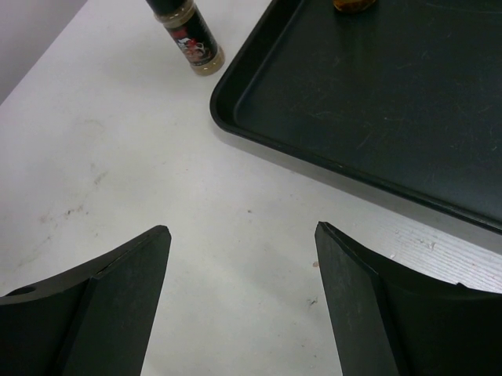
Lateral shift needed to align the end effector with the spice jar @ column 180, row 17? Reply in plain English.
2.3 inches left or so.
Lateral shift needed to align the end effector with the black tray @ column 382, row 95? Reply in plain English.
4.6 inches right or so.
From the tips of the fingers, how far forward along the approach axis is the black tray? Reply in plain English.
Roughly 5.8 inches ahead of the tips.
How far past the fingertips, in the pointing direction, is the spice jar @ column 180, row 17? Reply in plain English.
The spice jar @ column 180, row 17 is 8.6 inches ahead.
